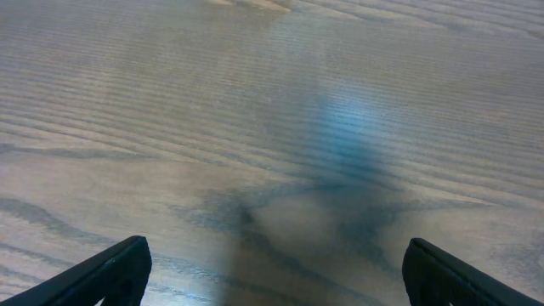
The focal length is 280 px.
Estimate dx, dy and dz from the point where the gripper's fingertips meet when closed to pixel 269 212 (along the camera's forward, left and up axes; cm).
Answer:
(10.3, 0.3, -0.8)

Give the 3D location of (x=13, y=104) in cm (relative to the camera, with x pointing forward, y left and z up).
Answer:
(23.5, 22.5, 4.2)

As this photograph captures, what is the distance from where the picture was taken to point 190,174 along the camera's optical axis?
0.688 ft

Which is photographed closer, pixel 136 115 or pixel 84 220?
pixel 84 220

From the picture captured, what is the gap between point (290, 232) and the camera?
0.630 feet

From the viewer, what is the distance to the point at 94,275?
2.68 inches

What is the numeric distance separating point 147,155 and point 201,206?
6.2 centimetres

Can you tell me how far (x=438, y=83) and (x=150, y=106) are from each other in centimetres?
25.6

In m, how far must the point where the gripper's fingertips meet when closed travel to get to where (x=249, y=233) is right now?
0.100

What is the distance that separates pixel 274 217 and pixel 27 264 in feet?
0.550

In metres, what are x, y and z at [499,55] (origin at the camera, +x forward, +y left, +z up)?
(0.263, -0.217, 0.094)

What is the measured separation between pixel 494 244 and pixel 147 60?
1.039 feet

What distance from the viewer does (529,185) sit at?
0.207m

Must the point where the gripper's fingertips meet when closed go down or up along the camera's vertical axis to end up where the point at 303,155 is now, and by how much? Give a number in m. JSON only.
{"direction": "up", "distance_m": 0.032}

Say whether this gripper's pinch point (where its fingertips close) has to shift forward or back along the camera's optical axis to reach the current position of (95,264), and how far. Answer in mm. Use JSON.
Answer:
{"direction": "back", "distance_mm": 25}

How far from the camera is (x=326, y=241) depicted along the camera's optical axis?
0.190m

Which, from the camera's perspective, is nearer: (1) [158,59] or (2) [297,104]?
(2) [297,104]

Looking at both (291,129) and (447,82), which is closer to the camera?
(291,129)

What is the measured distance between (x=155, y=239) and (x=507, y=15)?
0.397 meters

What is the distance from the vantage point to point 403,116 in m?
0.233

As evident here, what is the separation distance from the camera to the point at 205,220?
0.195m

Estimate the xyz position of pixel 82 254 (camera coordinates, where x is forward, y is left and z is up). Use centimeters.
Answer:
(18.5, 13.0, -6.9)

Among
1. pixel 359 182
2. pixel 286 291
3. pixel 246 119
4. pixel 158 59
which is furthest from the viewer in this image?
pixel 158 59

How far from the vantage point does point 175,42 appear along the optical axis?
0.267 metres

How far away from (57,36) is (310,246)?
0.310 meters

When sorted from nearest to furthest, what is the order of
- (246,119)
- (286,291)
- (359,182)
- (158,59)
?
(286,291) < (359,182) < (246,119) < (158,59)

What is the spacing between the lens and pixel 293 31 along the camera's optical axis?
10.77 inches
